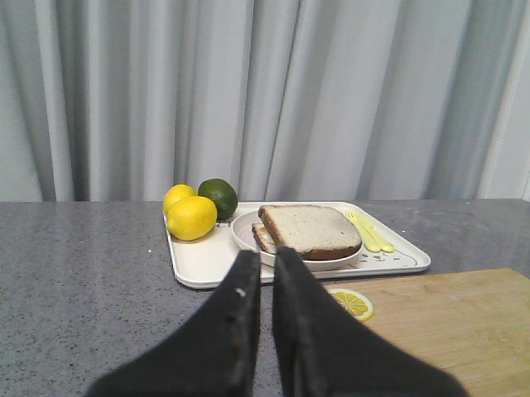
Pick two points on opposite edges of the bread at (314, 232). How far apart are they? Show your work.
Physical span ~ 13.8 cm
Opposite edges: (267, 232), (358, 232)
Span in the image = 358 - 267 = 91 px
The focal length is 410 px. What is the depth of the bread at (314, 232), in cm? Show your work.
Depth = focal length * physical span / span in the image = 410 * 13.8 / 91 = 62.2 cm
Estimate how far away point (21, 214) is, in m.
0.645
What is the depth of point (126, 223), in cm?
64.7
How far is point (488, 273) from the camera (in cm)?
57.1
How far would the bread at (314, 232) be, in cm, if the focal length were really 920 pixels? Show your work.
Depth = focal length * physical span / span in the image = 920 * 13.8 / 91 = 139.5 cm
